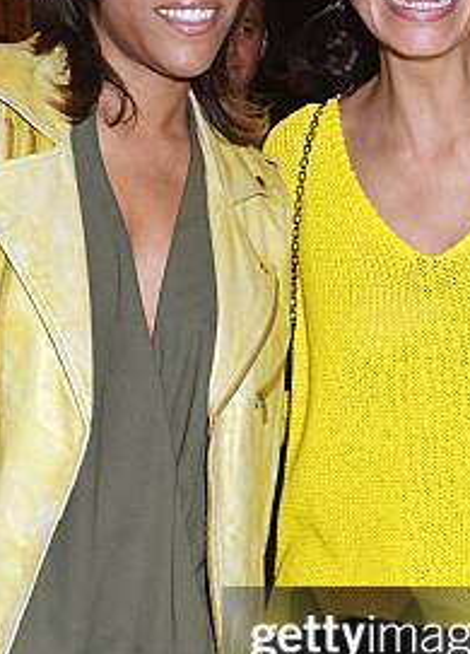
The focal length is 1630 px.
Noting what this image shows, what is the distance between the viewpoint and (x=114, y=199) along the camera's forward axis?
5.17 ft

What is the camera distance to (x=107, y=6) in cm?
157

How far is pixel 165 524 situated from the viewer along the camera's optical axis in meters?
1.55

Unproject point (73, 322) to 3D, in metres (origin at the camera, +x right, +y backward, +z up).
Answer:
(-0.15, -1.50, 0.00)

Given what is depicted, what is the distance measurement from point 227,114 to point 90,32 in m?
0.19

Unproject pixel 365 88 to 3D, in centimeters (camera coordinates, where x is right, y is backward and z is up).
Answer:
(14, -180, 26)

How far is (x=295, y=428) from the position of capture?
1701 millimetres

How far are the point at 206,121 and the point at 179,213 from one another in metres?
0.14

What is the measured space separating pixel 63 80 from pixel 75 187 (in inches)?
4.5

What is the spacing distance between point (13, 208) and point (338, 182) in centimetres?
37

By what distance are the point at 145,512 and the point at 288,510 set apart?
208mm

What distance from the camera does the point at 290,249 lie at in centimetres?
169

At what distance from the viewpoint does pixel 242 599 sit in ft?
5.28

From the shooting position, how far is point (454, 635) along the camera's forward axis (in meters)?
1.63

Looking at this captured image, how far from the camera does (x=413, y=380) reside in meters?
1.60

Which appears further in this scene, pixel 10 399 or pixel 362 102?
pixel 362 102

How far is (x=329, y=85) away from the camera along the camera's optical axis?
1.88 meters

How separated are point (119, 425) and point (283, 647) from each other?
33cm

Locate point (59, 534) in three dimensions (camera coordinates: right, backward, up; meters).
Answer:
(-0.17, -1.54, -0.20)
